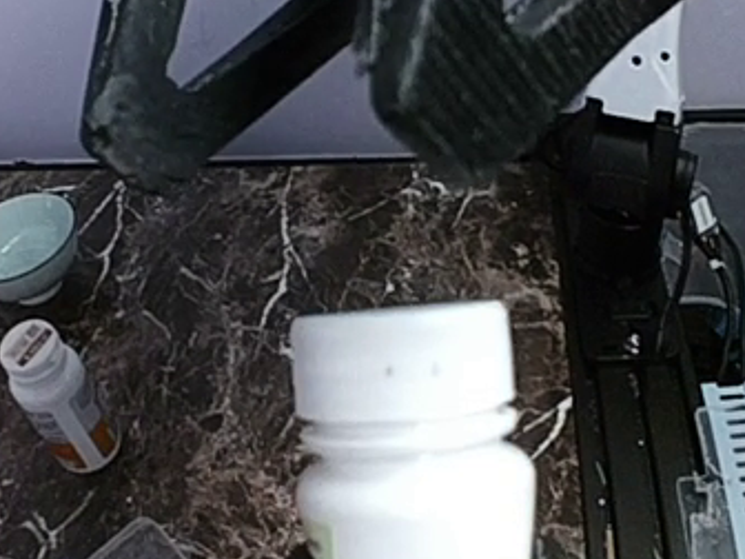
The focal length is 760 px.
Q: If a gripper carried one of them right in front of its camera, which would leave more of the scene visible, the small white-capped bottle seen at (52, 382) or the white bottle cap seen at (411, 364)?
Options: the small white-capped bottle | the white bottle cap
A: the white bottle cap
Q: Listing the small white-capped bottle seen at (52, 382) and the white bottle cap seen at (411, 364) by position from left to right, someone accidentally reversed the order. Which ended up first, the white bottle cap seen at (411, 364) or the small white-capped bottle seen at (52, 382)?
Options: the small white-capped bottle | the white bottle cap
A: the white bottle cap
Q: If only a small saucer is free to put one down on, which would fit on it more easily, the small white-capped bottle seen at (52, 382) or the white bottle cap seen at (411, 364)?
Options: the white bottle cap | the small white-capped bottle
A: the white bottle cap
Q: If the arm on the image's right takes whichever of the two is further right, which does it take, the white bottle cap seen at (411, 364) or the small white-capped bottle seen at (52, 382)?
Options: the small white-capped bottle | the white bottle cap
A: the white bottle cap
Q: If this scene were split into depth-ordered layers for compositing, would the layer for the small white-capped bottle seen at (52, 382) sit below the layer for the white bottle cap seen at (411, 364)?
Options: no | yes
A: yes
